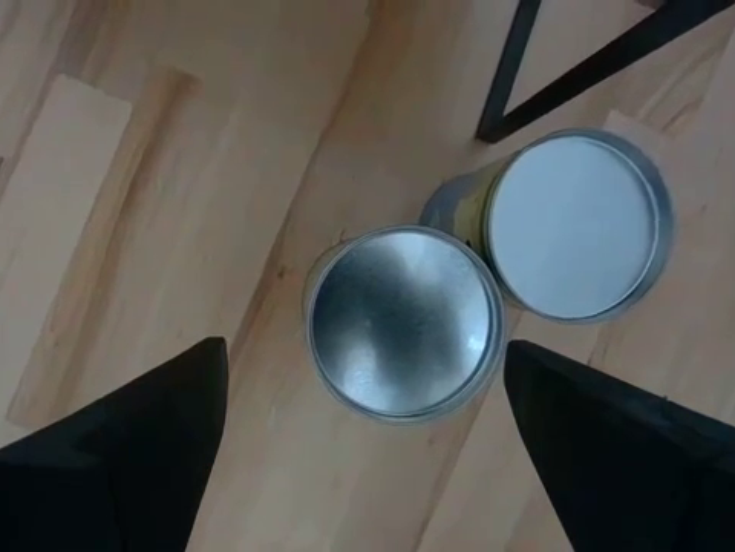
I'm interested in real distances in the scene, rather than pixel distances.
Euclidean distance the spot at (x=676, y=293) to the spot at (x=464, y=82) = 6.6 inches
the spot at (x=576, y=290)–the spot at (x=480, y=160) distance = 4.5 inches
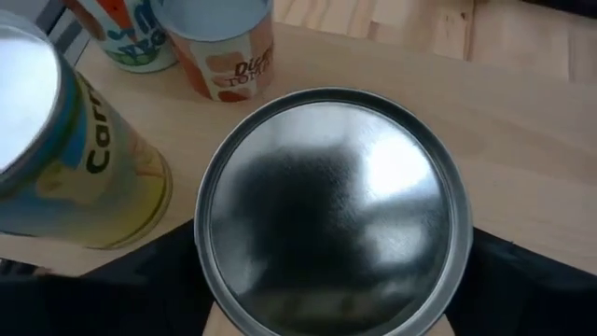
Euclidean distance the spot at (x=216, y=91) to the spot at (x=578, y=261) = 9.5 inches
the spot at (x=180, y=35)–the spot at (x=478, y=281) distance = 6.3 inches
